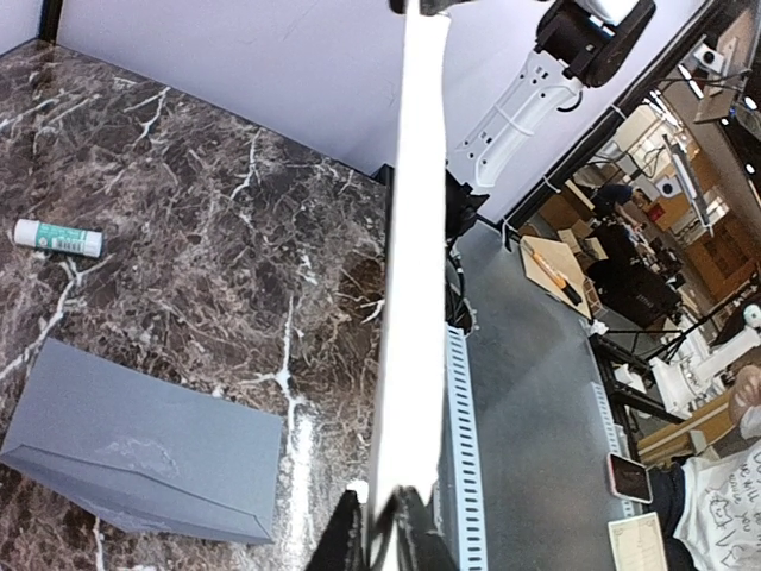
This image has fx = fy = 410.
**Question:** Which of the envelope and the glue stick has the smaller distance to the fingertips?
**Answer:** envelope

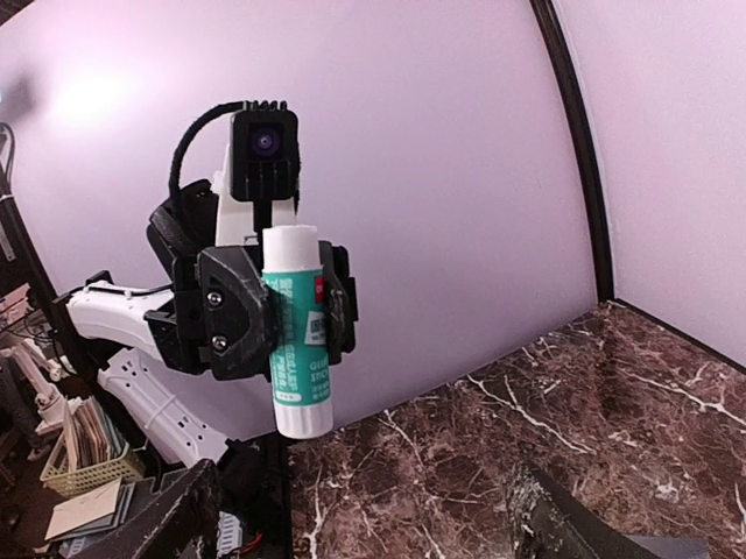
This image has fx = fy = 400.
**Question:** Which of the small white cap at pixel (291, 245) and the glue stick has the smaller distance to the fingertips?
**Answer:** glue stick

